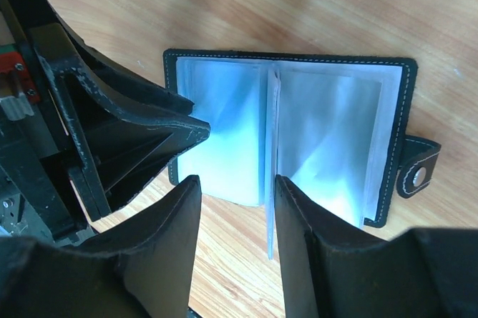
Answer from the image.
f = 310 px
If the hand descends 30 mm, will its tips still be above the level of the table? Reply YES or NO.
YES
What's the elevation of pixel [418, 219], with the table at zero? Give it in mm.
0
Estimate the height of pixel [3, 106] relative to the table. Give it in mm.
137
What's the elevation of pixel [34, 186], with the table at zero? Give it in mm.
126
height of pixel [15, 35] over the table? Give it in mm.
123
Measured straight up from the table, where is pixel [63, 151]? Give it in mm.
112
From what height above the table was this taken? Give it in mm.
186
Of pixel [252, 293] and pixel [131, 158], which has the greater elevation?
pixel [131, 158]
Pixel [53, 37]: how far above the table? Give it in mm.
117
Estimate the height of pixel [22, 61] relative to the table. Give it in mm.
127
